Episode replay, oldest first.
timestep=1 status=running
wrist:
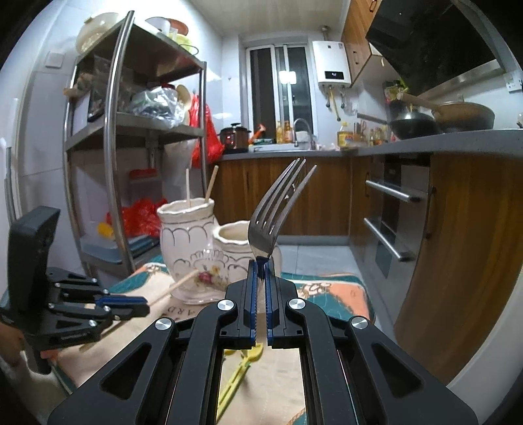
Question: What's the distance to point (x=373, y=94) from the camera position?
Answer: The estimated depth of point (x=373, y=94) from the camera is 57.6 inches.

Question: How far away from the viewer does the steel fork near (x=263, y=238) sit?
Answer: The picture puts the steel fork near (x=263, y=238) at a depth of 4.7 inches.

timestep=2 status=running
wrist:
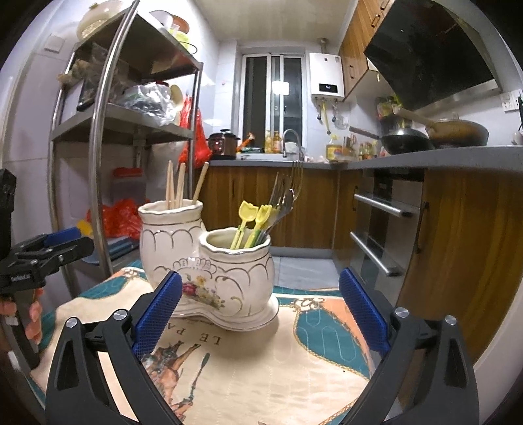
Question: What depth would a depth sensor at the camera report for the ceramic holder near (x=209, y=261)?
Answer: In camera coordinates, the ceramic holder near (x=209, y=261) has a depth of 8.0 inches.

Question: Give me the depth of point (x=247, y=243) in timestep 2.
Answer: From where the picture was taken, point (x=247, y=243) in timestep 2 is about 9.5 inches away.

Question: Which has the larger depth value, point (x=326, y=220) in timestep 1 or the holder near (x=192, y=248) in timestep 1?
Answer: Between the holder near (x=192, y=248) in timestep 1 and point (x=326, y=220) in timestep 1, the one that lies farther from the camera is point (x=326, y=220) in timestep 1.

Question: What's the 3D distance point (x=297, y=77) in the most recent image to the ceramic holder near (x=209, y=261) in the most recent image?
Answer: In the real scene, point (x=297, y=77) in the most recent image and the ceramic holder near (x=209, y=261) in the most recent image are separated by 98.3 inches, point to point.

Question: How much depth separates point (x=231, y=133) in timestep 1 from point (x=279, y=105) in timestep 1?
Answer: Seen from the camera, point (x=279, y=105) in timestep 1 lies further off than point (x=231, y=133) in timestep 1 by about 15.5 inches.

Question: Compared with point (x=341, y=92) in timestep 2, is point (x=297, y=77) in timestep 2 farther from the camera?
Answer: Yes.

